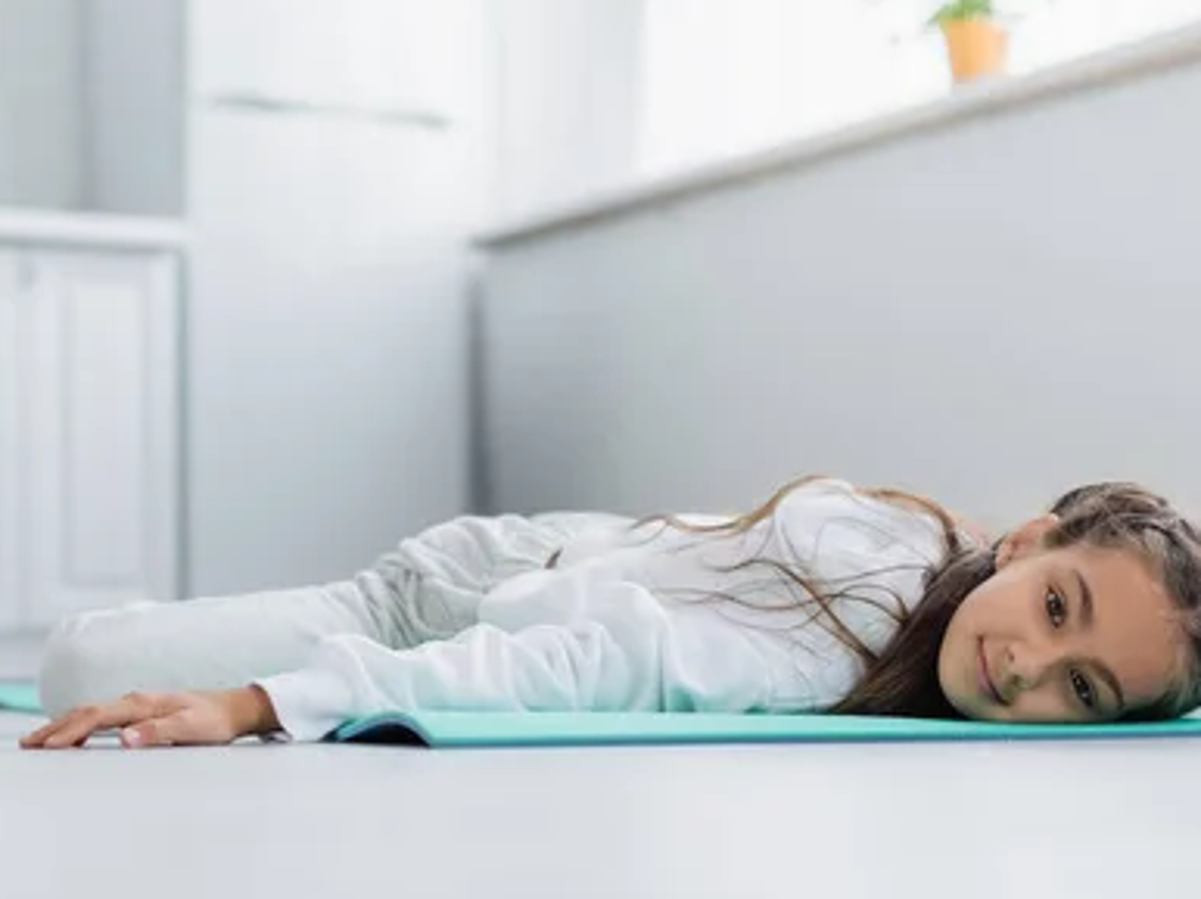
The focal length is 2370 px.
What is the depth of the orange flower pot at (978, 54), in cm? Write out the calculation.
Edge pixels: (974, 16), (974, 81)
Real size ≈ 10.0 cm
Apparent size = 81 − 16 = 65 px
Distance = focal length × real size ÷ apparent size = 2370 × 10.0 ÷ 65 = 364.6 cm
